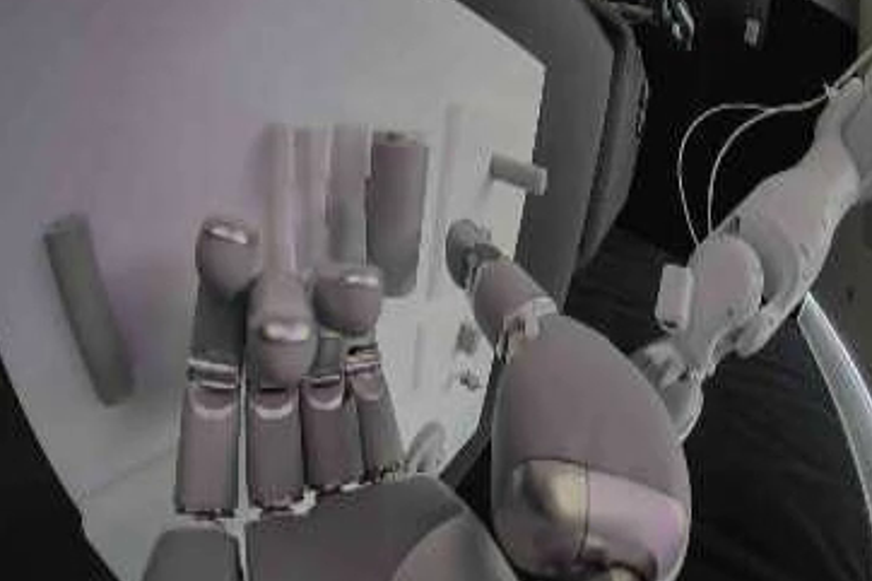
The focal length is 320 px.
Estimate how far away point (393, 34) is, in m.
0.14
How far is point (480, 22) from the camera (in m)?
0.18
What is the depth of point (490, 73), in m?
0.21
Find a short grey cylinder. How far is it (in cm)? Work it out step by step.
Position in the image: (393, 196)
Opposite edges: (367, 212), (422, 216)
Size in the image = √((422 − 367)² + (216 − 212)²) = 55 px
Physical size ≈ 2.5 cm
Depth = focal length × physical size ÷ size in the image = 320 × 2.5 ÷ 55 = 14.5 cm
